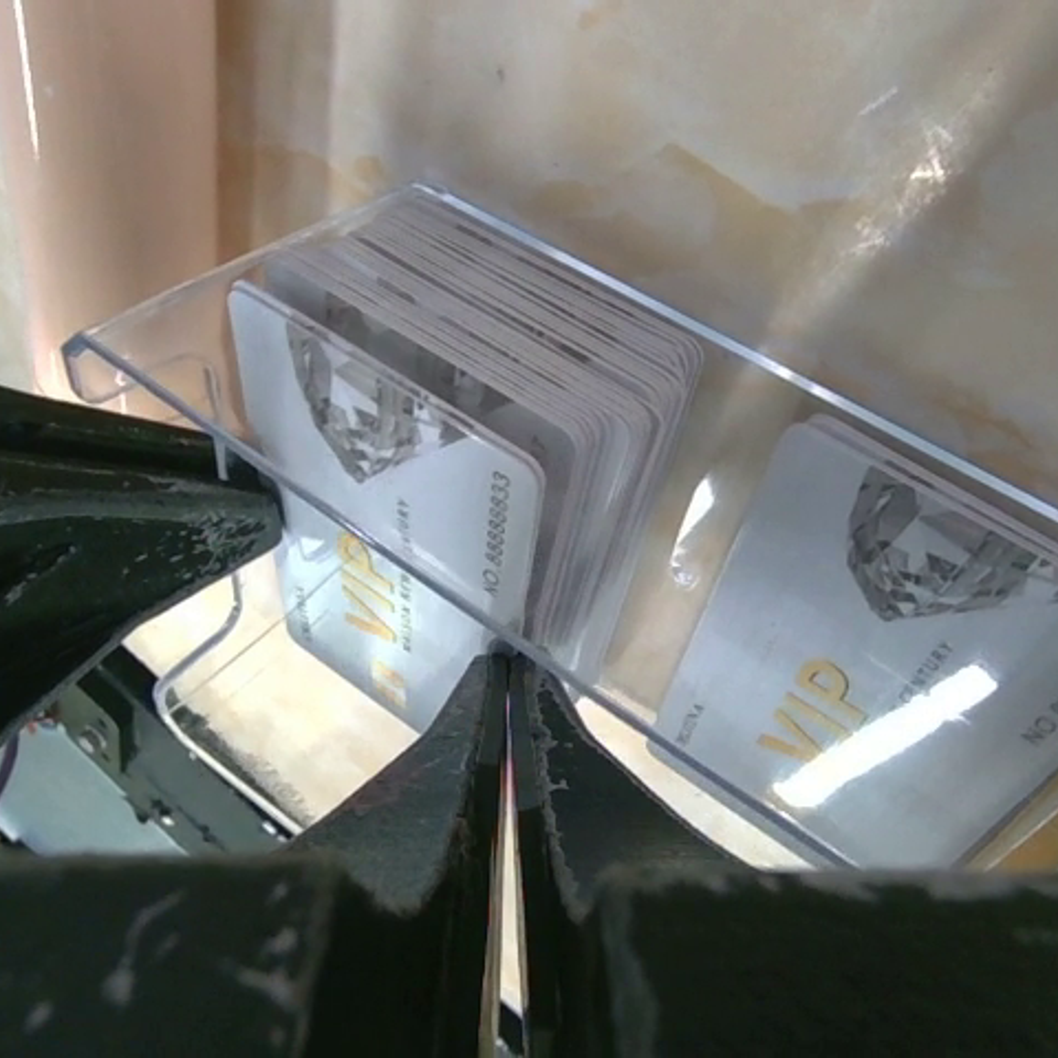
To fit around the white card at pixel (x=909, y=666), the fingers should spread 5 cm.
